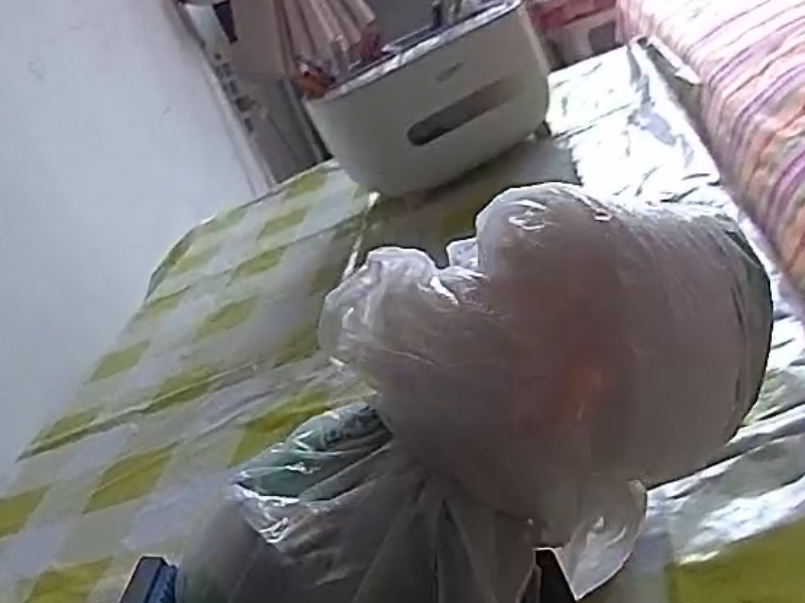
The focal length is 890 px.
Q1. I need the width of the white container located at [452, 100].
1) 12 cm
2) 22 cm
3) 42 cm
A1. 1)

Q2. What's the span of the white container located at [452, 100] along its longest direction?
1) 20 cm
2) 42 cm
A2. 1)

